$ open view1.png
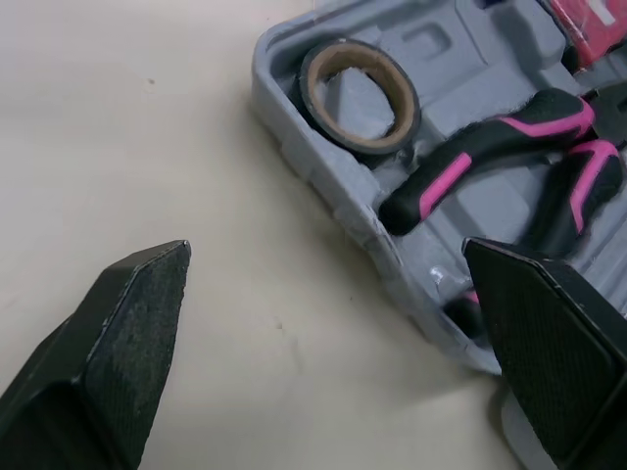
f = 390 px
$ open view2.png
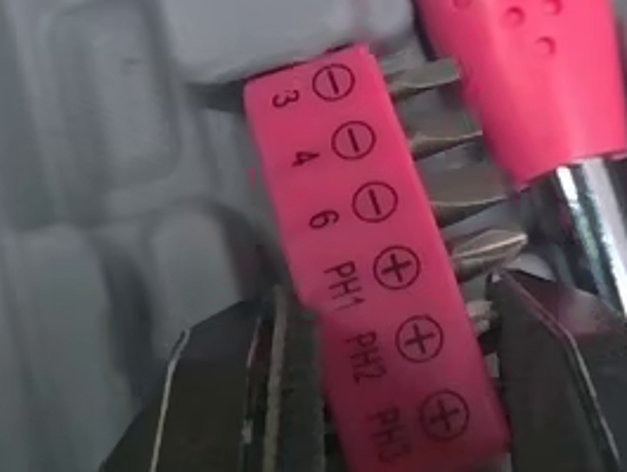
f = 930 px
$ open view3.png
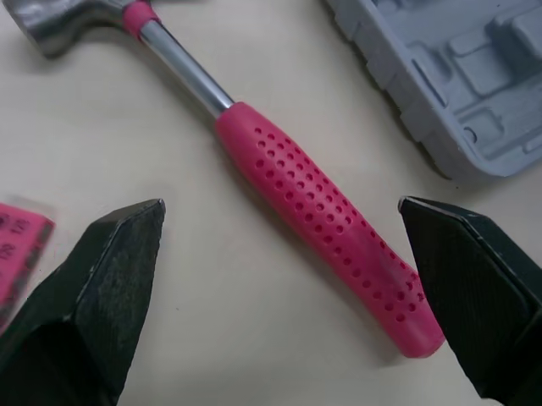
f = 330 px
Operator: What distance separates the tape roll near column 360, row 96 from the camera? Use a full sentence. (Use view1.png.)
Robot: The distance from the camera to the tape roll near column 360, row 96 comes out to 0.120 m.
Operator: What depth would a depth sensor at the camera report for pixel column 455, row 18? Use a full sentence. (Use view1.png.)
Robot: Pixel column 455, row 18 sits 0.150 m from the camera.
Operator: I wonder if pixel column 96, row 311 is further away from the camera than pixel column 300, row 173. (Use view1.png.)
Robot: no
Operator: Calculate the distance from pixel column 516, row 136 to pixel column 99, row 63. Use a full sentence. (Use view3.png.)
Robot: Going straight from pixel column 516, row 136 to pixel column 99, row 63 covers 0.173 m.
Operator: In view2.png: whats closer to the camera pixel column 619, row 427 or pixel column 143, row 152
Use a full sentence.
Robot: Pixel column 619, row 427 and pixel column 143, row 152 differ in depth, and the closer of them is pixel column 619, row 427.
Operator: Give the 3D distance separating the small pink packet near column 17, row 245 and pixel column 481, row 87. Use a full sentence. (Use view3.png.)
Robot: The vector from the small pink packet near column 17, row 245 to pixel column 481, row 87 has a length of 0.185 m.
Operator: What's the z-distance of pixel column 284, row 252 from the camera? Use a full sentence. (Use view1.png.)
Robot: Seen from the camera, pixel column 284, row 252 lies at a depth of 0.114 m.
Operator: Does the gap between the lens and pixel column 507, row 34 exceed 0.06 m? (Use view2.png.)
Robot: yes
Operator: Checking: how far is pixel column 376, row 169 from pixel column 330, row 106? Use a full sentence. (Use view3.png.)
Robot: Going straight from pixel column 376, row 169 to pixel column 330, row 106 covers 0.032 m.
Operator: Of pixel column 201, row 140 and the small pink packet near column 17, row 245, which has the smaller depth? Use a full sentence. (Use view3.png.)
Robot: Of pixel column 201, row 140 and the small pink packet near column 17, row 245, the camera is closer to the small pink packet near column 17, row 245.
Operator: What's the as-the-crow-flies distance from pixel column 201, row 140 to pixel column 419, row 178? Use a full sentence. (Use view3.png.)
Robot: The distance separating pixel column 201, row 140 and pixel column 419, row 178 is roughly 0.088 m.
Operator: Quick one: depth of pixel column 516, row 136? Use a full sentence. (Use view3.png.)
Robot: Pixel column 516, row 136 is at a depth of 0.137 m.
